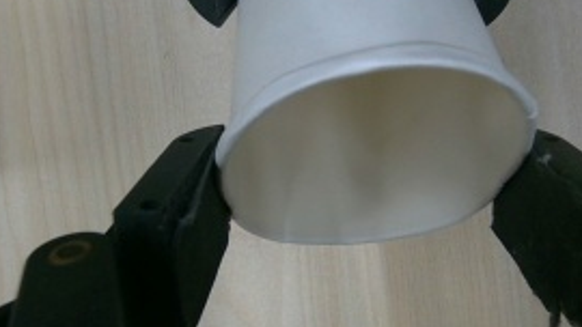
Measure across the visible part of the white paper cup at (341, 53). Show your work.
Physical size ≈ 4.1 cm
Opposite edges: (238, 53), (496, 53)
Size in the image = 496 - 238 = 258 px
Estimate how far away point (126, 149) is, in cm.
20.9
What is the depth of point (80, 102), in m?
0.213
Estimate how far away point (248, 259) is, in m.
0.202
